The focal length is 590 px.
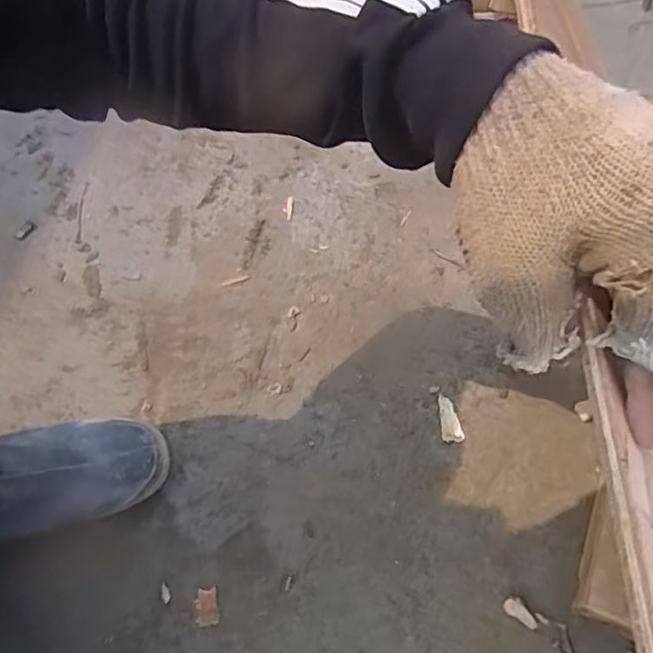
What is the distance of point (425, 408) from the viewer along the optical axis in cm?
61.1

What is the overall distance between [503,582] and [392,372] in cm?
23.1

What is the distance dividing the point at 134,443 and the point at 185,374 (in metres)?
0.11

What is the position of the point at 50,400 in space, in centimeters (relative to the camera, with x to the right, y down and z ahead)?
(-30.0, 8.1, 63.2)

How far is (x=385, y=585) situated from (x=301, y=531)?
0.09 metres

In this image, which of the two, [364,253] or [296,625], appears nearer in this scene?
[296,625]

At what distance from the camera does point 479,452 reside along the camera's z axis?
0.58 meters

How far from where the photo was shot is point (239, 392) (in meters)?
0.62

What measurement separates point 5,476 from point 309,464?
0.895 feet

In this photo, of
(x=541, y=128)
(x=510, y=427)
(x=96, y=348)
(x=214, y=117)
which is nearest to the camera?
(x=541, y=128)

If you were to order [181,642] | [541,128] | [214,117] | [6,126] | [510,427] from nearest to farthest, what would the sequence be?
[541,128], [214,117], [181,642], [510,427], [6,126]

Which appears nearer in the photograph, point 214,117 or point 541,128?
point 541,128

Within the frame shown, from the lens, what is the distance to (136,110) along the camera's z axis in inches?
11.98

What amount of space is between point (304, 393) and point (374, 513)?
147 mm

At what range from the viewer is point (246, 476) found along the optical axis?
22.66 inches

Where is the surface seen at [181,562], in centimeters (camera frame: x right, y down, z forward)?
(-13.5, 21.9, 53.5)

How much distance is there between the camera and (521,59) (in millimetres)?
204

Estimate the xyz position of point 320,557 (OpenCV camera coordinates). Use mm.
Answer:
(-6, 213, 532)

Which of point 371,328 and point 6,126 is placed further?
point 6,126

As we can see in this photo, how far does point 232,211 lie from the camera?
783 mm

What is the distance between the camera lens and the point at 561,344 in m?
0.21

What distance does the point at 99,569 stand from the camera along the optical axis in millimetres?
528

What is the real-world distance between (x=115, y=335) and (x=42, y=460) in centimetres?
18.2
